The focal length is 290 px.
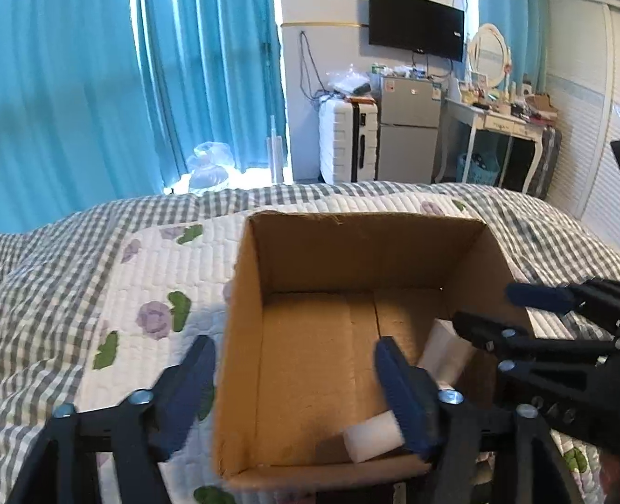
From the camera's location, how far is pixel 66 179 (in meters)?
0.84

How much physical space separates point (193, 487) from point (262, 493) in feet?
0.19

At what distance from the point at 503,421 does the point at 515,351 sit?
5.2 centimetres

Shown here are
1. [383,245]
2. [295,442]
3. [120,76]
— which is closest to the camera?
[295,442]

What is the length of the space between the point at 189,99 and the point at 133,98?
0.43m

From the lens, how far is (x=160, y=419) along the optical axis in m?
0.06

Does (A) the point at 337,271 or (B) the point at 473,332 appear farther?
(A) the point at 337,271

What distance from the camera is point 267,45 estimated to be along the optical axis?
1.55m

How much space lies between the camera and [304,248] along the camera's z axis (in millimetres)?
244

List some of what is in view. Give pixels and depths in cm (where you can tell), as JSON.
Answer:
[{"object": "floral quilt", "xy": [142, 283], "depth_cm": 29.2}, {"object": "open cardboard box", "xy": [249, 320]}, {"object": "white charger block", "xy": [445, 350], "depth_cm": 17.9}]

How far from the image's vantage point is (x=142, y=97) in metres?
1.44

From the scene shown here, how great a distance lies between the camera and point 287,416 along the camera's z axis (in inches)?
8.54

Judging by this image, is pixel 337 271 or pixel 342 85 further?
pixel 342 85

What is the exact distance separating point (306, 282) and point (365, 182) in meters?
0.27

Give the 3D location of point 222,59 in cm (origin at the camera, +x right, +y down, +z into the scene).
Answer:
(-56.4, -129.9, 154.8)

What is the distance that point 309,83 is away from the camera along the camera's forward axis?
5.484 feet

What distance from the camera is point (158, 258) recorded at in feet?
1.07

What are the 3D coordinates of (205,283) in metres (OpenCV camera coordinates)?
(-0.117, 0.035, 0.307)
